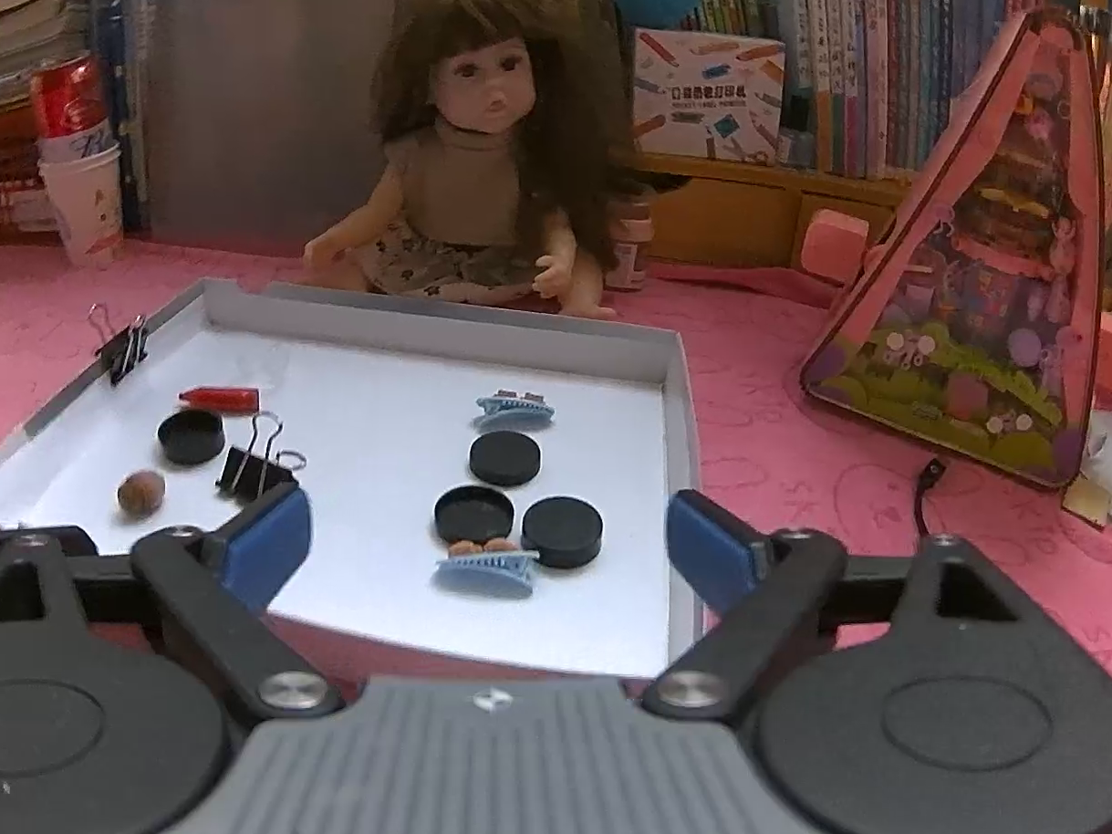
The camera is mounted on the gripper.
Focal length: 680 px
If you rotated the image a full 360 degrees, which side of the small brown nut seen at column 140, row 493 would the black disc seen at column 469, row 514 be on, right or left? right
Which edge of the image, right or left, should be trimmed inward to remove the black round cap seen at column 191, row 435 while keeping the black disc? left
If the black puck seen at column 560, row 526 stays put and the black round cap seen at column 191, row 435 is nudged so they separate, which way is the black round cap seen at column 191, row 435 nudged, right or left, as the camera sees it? left
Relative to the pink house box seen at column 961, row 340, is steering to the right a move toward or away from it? toward
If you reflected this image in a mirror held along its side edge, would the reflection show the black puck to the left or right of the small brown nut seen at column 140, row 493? left
